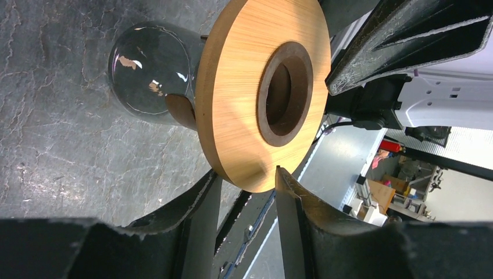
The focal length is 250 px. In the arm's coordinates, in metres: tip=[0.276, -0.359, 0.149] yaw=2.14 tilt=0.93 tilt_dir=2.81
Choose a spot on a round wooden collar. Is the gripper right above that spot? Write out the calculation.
Round wooden collar: pixel (256, 133)
Where the gripper would land: (247, 171)
Gap right in the picture ≈ -0.001 m
Gap up in the picture ≈ 0.026 m
Picture right, in the arm's axes = (cos(yaw), sin(yaw)) = (cos(2.14), sin(2.14)) = (-0.539, 0.842)
Picture up, in the arm's axes = (-sin(yaw), cos(yaw)) = (-0.842, -0.539)
Move = gap right * picture right + gap up * picture up = -0.001 * (-0.539, 0.842) + 0.026 * (-0.842, -0.539) = (-0.021, -0.015) m
New position = tip + move = (0.276, -0.359) + (-0.021, -0.015) = (0.255, -0.374) m
Distance to move = sqrt((-0.021)^2 + (-0.015)^2) = 0.026 m
Lined up (within 0.02 m)? 0.026 >= 0.02, so no
